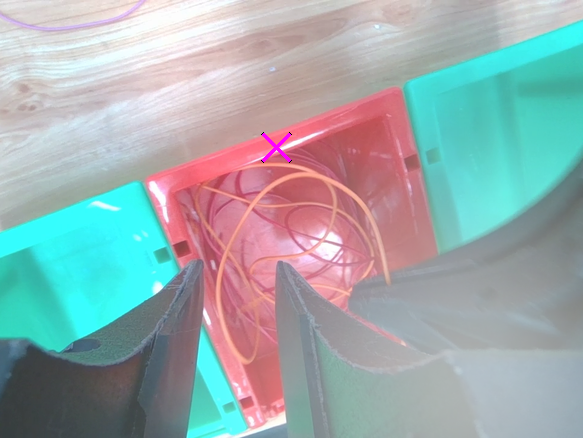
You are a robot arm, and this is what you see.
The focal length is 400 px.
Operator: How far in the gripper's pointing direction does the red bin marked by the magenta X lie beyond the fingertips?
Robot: 5.4 cm
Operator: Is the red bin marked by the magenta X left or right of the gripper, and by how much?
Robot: right: 1.5 cm
